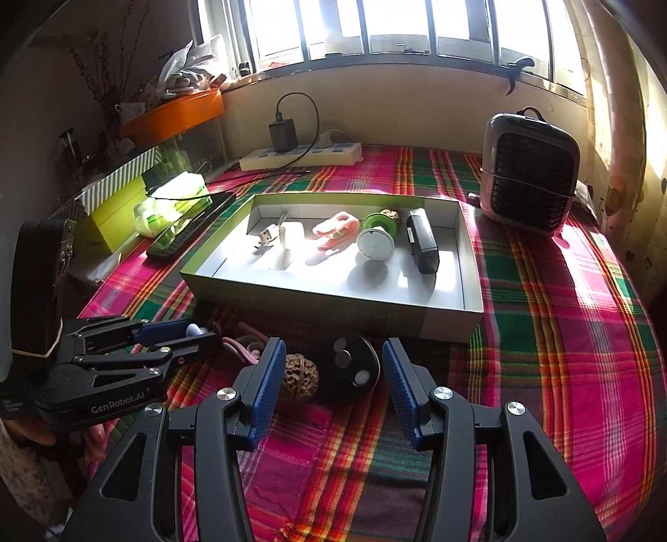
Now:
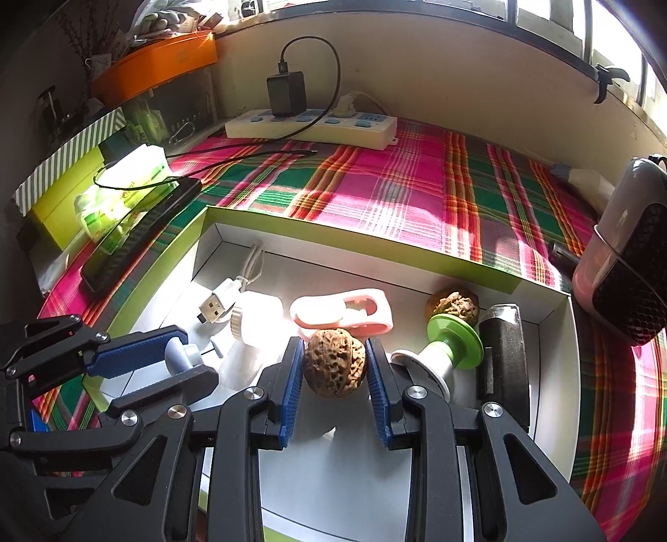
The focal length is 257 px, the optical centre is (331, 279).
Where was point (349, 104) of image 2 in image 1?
[327, 138]
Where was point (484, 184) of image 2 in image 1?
[422, 173]
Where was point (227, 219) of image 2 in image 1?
[267, 201]
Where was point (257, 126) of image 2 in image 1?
[264, 160]
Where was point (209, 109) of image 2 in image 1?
[220, 151]
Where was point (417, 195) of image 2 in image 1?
[374, 184]
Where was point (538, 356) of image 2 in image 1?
[455, 243]
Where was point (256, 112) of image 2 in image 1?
[261, 151]
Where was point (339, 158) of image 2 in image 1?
[324, 173]
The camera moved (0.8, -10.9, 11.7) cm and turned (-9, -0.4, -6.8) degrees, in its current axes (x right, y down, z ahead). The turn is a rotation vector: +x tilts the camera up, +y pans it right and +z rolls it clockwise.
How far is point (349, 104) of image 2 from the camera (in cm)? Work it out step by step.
Same point in image 1: (327, 138)
Lens distortion: too large to triangulate
Estimated depth ≈ 28.4 cm
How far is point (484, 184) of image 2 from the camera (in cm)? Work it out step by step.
Same point in image 1: (422, 173)
Lens distortion: too large to triangulate
Estimated depth ≈ 23.0 cm
